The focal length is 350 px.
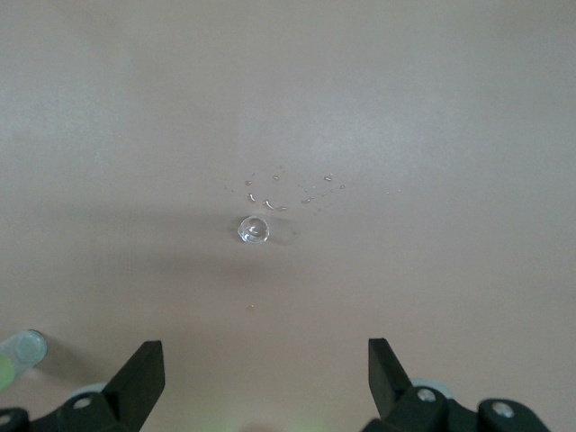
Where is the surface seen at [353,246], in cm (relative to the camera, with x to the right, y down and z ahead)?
(12.0, 5.4, 66.4)

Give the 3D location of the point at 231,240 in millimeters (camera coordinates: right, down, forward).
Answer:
(-110, 44, 662)

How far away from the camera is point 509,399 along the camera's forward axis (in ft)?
2.32

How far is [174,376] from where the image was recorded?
702 mm

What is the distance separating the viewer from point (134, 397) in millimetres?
126

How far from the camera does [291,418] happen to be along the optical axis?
716mm

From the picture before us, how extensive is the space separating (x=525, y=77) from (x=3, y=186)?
38.74 inches

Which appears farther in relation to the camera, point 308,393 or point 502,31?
point 308,393

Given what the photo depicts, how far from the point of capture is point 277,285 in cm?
67.5

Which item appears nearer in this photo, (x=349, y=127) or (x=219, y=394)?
(x=349, y=127)

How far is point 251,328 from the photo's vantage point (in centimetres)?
68.7

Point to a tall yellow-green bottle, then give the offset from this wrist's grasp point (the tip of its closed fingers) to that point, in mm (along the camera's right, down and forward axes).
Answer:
[21,350], offset (-490, 188, 480)

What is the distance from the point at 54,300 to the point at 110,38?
509 mm

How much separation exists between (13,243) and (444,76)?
2.844 ft

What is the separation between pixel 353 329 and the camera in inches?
27.07

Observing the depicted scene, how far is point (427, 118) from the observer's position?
0.63m

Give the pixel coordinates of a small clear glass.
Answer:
[254, 230]

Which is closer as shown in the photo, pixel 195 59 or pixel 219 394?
pixel 195 59

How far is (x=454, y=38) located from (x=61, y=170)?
75.6cm
